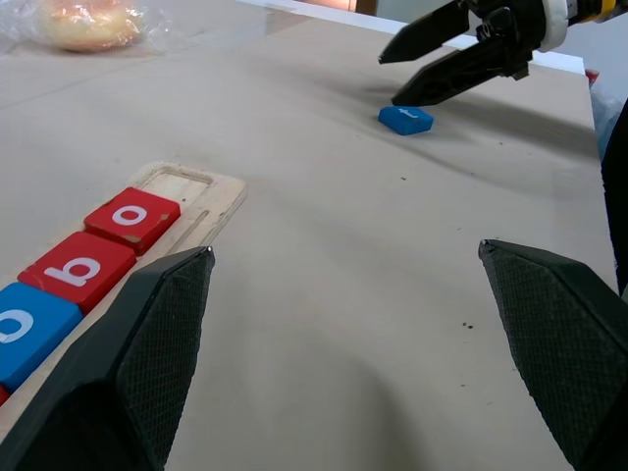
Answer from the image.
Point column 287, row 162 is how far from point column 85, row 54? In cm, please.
29.4 centimetres

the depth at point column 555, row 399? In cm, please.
7.2 centimetres

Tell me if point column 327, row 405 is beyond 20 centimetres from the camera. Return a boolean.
false

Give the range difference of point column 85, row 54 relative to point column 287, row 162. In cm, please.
13.6 centimetres

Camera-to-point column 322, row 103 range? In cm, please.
33.9 centimetres

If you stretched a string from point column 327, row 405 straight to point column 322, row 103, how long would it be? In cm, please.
27.0 centimetres

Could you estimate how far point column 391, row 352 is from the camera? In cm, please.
15.2 centimetres

